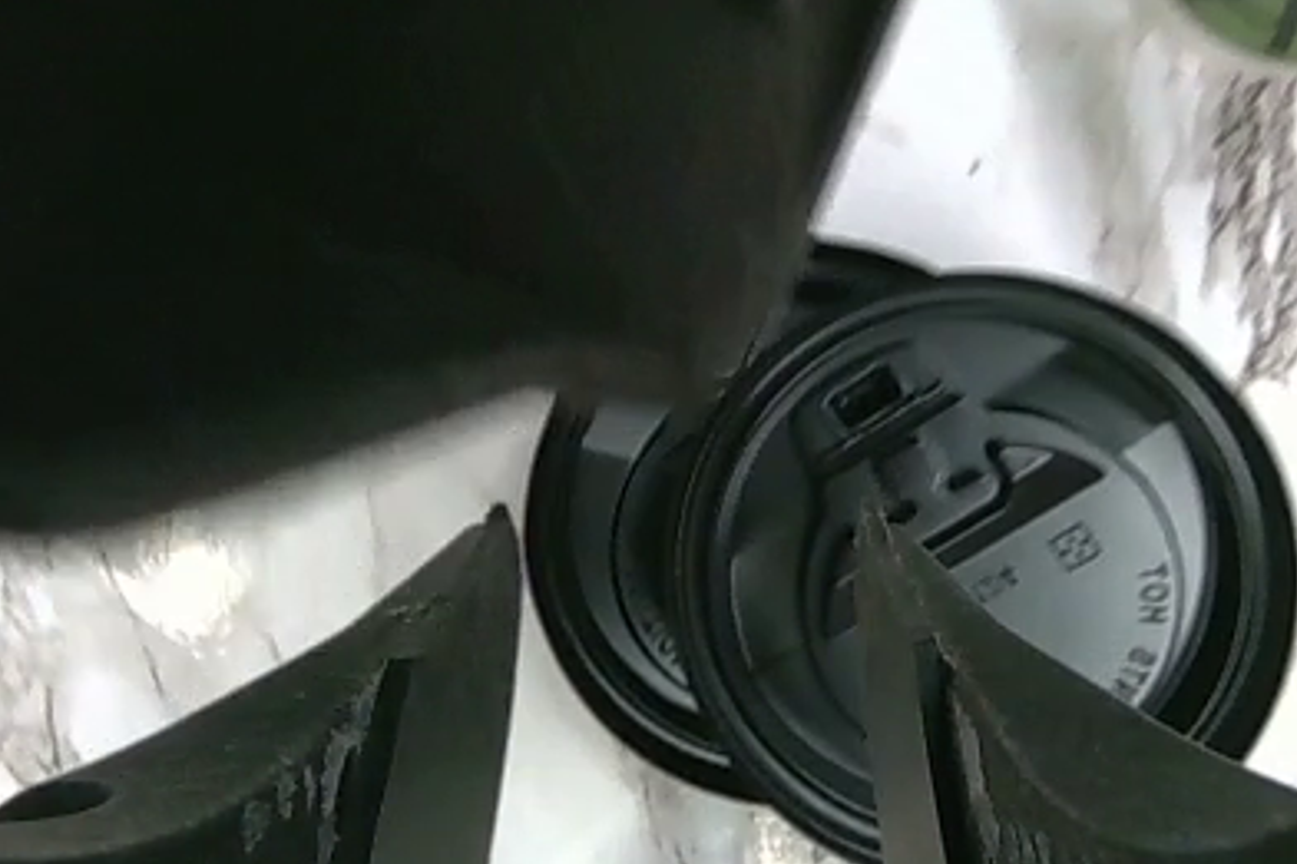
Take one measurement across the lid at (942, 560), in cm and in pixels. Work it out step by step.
Physical size ≈ 9.0 cm
Opposite edges: (688, 635), (1275, 464)
Size in pixels = √((1275 - 688)² + (635 - 464)²) = 611 px
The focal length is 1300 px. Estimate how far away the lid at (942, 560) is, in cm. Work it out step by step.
Depth = focal length × physical size / size in pixels = 1300 × 9.0 / 611 = 19.1 cm
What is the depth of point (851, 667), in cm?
20.2
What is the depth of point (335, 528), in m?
0.23
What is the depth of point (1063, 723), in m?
0.09
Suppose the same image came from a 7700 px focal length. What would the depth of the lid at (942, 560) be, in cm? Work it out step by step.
Depth = focal length × physical size / size in pixels = 7700 × 9.0 / 611 = 113.4 cm
